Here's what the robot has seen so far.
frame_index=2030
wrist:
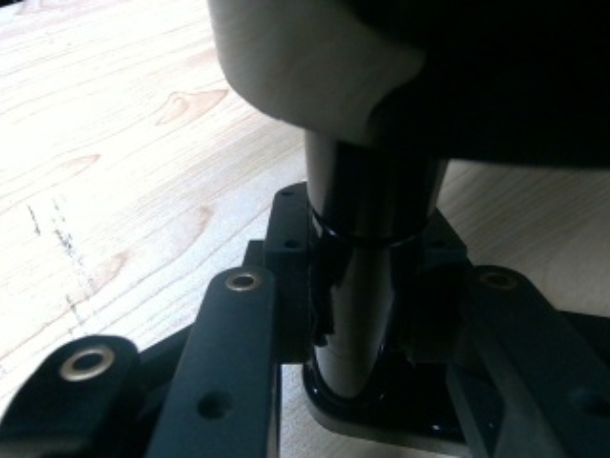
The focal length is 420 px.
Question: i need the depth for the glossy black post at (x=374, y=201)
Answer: approx. 6.9 cm

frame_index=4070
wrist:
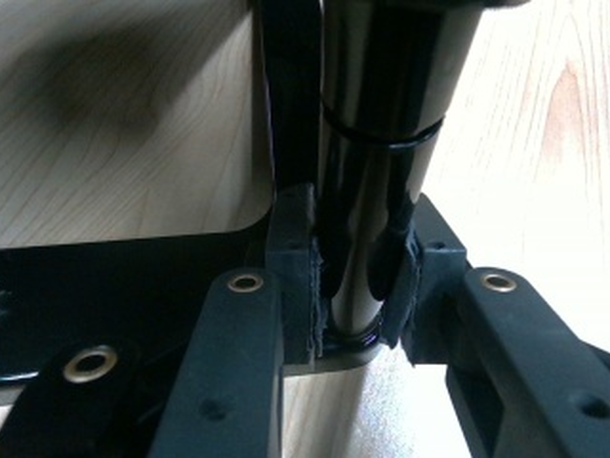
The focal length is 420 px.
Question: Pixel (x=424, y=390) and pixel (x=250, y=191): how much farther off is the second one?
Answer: approx. 3.8 cm

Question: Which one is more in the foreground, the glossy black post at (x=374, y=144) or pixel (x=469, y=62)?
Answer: the glossy black post at (x=374, y=144)

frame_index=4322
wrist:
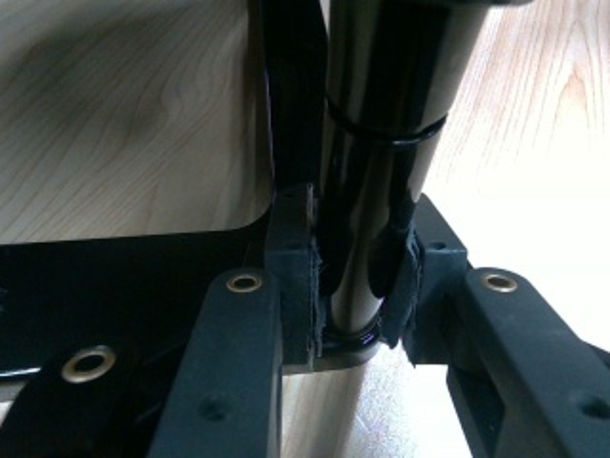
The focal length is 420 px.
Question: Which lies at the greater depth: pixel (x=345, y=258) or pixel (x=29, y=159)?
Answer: pixel (x=29, y=159)

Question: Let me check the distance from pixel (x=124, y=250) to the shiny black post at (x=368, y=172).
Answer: approx. 7.2 cm

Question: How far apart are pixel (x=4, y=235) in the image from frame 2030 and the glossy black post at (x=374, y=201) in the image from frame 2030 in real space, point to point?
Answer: approx. 14.9 cm

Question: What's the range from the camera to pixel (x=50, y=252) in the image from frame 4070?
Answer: approx. 11.0 cm

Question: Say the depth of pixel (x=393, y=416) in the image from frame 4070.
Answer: approx. 10.3 cm

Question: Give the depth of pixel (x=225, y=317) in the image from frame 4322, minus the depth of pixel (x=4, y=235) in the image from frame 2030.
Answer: -8.7 cm

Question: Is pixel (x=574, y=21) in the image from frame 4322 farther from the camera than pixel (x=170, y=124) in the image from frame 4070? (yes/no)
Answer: yes

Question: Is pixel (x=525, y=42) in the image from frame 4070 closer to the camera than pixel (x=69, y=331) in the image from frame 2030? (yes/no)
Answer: no

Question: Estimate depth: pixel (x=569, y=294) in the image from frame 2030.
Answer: approx. 12.9 cm

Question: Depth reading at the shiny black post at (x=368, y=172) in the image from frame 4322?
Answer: approx. 6.6 cm

